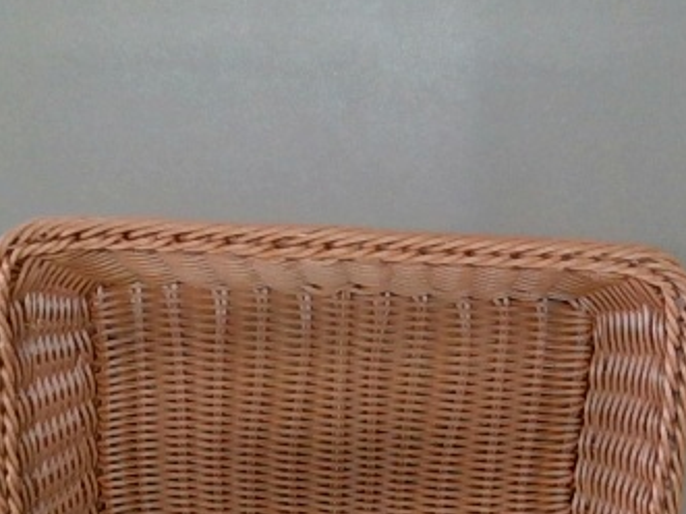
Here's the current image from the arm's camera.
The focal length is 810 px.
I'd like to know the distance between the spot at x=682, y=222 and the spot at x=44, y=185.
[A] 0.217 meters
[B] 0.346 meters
B
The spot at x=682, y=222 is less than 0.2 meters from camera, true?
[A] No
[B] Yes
A
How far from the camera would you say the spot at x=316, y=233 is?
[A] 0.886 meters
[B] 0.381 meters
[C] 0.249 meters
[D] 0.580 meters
B
